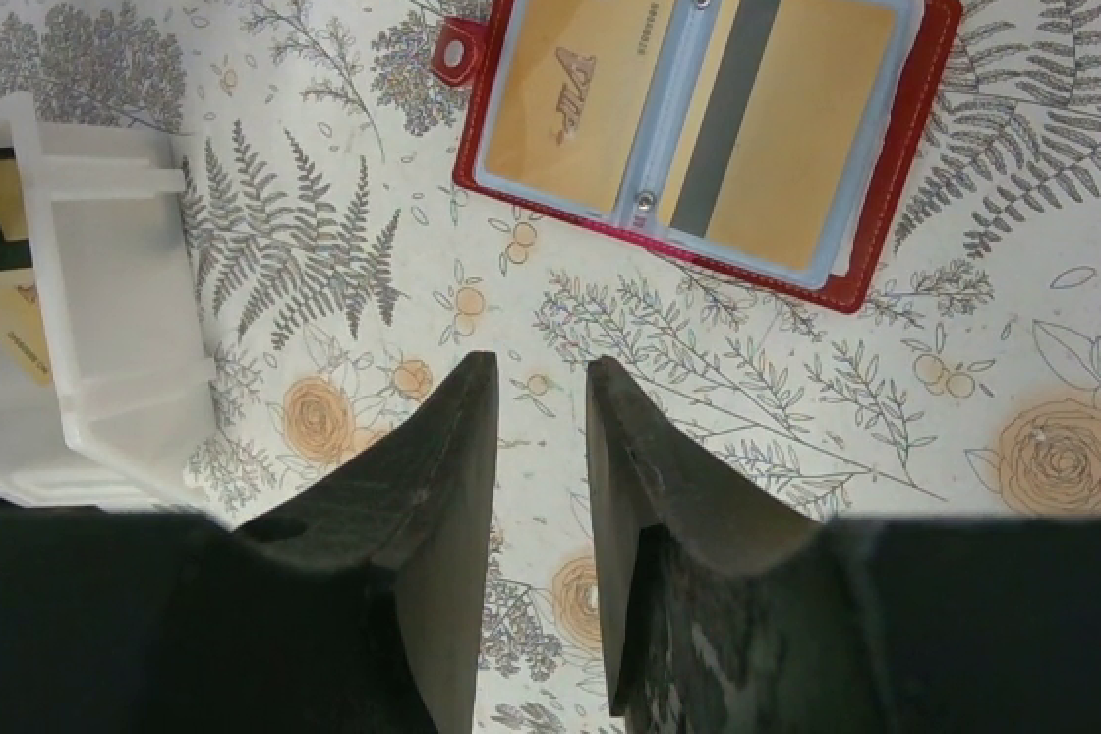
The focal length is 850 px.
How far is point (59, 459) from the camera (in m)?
0.397
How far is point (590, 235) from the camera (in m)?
0.317
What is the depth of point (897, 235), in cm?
27.3
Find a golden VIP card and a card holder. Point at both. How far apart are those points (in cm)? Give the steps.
Golden VIP card: pixel (580, 69), depth ≈ 30.2 cm
Card holder: pixel (700, 79), depth ≈ 28.3 cm
Offset in the image plane ≈ 4.0 cm
Depth offset = 30.2 - 28.3 = 1.9 cm
Distance = sqrt(offset in the image plane^2 + depth offset^2) = sqrt(4.0^2 + 1.9^2) = 4.4 cm
